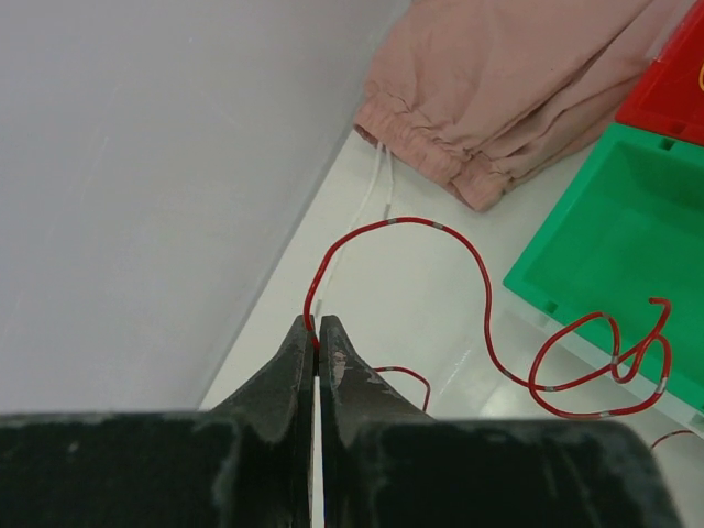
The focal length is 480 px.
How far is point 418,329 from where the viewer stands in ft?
1.415

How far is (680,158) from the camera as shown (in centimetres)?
27.1

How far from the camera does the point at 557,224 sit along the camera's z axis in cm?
30.2

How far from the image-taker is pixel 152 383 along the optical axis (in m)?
0.554

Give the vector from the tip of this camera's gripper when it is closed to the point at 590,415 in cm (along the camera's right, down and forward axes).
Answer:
(17.2, 8.4, 18.2)

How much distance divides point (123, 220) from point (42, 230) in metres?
0.070

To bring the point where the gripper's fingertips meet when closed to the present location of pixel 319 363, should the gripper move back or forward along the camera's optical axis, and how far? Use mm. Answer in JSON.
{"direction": "back", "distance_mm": 43}

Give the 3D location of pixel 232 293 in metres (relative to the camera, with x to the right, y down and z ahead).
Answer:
(-0.145, 0.035, 0.571)

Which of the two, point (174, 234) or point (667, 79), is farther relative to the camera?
point (174, 234)

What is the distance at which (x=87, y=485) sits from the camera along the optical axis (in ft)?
0.098

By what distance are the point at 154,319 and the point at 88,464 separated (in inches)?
20.87

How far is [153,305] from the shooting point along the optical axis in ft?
1.675

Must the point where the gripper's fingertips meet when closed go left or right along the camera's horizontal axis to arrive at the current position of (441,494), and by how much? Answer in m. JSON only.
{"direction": "right", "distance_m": 0.016}

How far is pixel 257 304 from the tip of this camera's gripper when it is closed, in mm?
437

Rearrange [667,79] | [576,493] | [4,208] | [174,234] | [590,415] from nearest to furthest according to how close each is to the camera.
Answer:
[576,493], [667,79], [590,415], [4,208], [174,234]

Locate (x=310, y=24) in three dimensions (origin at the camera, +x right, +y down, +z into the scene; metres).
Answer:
(-0.043, -0.247, 0.488)

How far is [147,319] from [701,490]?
490 millimetres

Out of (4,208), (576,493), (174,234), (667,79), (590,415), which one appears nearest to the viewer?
(576,493)

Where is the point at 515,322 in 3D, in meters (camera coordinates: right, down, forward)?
(0.127, 0.046, 0.378)

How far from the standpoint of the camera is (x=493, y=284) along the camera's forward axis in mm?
399

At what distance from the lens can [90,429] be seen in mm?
32

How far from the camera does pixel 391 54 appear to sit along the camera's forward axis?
0.474 metres

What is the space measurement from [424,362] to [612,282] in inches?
6.30

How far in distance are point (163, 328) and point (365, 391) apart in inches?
19.48

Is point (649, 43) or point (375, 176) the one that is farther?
point (375, 176)

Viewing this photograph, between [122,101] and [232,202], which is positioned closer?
[122,101]

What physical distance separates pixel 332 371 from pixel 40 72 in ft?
1.300
